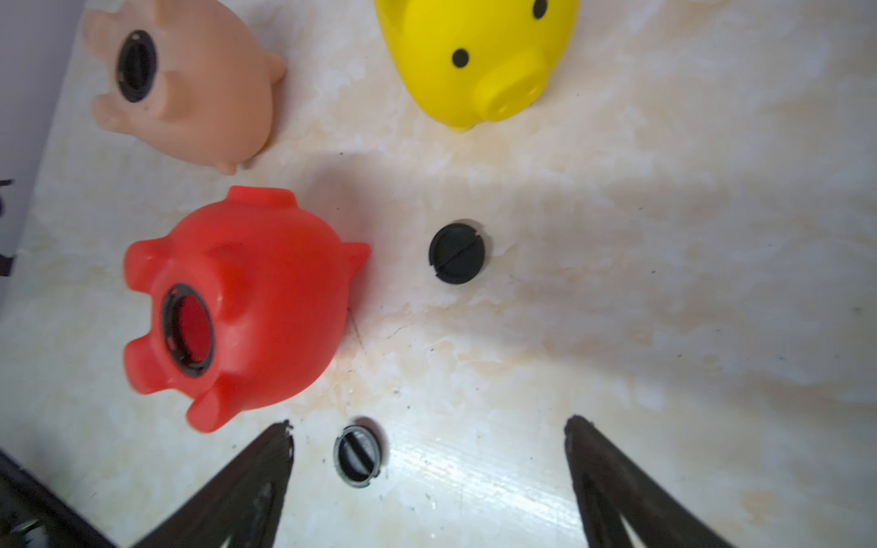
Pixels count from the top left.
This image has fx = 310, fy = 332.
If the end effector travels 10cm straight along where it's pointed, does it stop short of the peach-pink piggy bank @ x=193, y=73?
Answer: yes
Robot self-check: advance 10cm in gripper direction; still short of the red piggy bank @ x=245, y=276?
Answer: no
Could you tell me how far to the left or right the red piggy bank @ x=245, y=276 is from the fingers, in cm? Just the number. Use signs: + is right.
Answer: -8.8
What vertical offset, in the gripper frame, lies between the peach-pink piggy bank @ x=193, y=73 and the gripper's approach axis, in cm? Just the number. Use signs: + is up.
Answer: +10.2
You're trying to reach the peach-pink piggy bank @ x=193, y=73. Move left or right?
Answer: left
